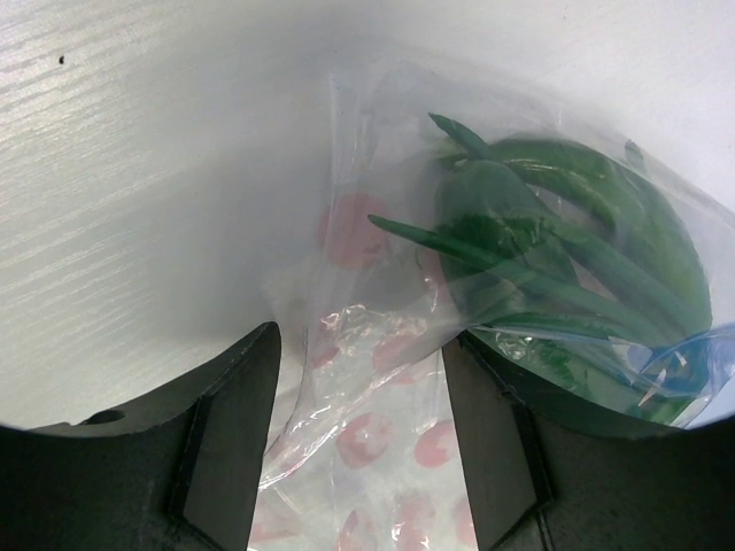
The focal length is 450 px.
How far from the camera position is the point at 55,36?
0.339 feet

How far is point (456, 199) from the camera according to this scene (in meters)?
0.142

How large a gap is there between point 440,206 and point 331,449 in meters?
0.100

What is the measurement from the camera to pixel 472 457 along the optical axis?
0.114 m

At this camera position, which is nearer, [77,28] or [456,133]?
[77,28]

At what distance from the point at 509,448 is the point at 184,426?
2.32 inches

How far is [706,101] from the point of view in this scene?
7.43 inches

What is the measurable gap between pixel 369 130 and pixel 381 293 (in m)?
0.051

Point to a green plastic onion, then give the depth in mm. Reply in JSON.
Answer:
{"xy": [574, 263], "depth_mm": 156}

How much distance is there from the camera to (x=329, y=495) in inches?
7.17

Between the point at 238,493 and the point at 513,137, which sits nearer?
the point at 238,493

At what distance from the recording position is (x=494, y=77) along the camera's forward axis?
5.83 inches

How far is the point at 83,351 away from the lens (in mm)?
131

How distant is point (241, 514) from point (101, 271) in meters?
0.076

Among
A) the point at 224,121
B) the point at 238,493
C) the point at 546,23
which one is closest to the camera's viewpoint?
the point at 238,493

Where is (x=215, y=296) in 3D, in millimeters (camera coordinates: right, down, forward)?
(-48, 5, 139)

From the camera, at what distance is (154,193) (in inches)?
4.83

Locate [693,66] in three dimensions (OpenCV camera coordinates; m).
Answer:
(0.131, -0.086, 0.179)

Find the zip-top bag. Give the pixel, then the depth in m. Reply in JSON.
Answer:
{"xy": [379, 379], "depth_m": 0.156}
